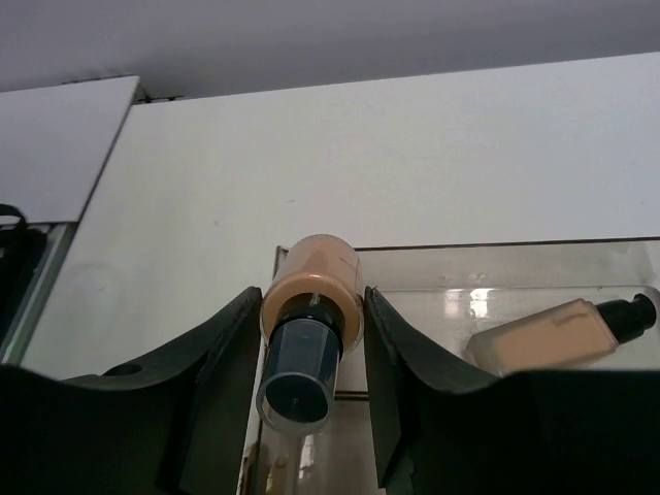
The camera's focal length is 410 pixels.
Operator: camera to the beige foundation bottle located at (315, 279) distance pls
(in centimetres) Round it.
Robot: That's 13 centimetres.
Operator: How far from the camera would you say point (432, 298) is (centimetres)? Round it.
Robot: Around 27 centimetres.
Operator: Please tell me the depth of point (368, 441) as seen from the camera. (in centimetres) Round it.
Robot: Roughly 23 centimetres from the viewpoint.
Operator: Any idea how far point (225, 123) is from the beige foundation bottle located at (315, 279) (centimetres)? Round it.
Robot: The distance is about 31 centimetres.
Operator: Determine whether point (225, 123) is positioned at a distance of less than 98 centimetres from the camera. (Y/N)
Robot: Y
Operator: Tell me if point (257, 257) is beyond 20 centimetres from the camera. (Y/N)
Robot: Y
